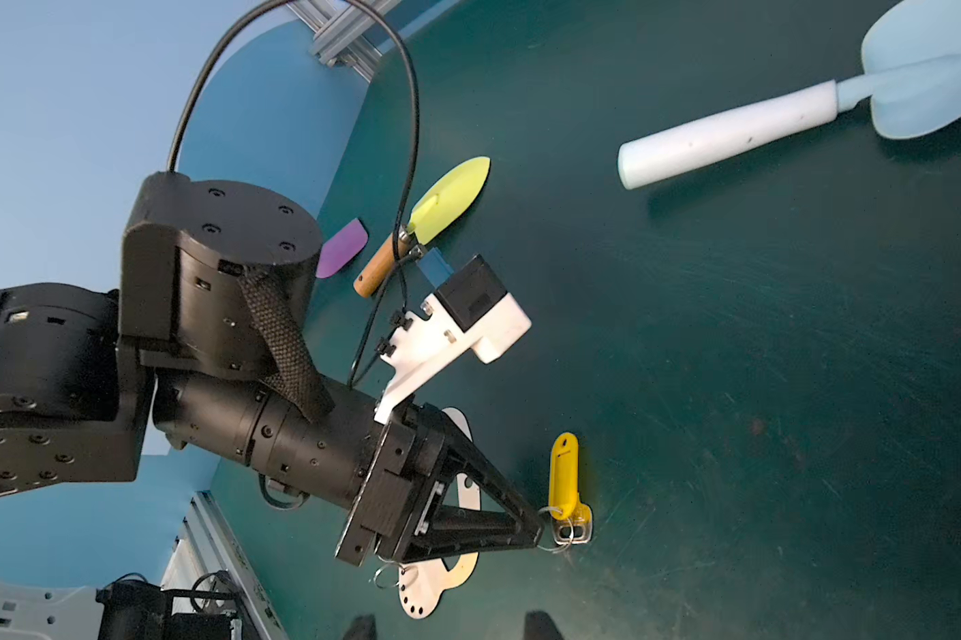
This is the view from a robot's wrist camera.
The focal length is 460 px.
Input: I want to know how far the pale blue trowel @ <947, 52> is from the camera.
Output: 196 mm
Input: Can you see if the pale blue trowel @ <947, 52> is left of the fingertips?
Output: no
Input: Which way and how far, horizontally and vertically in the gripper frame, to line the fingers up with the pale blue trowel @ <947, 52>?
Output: right by 218 mm, up by 114 mm
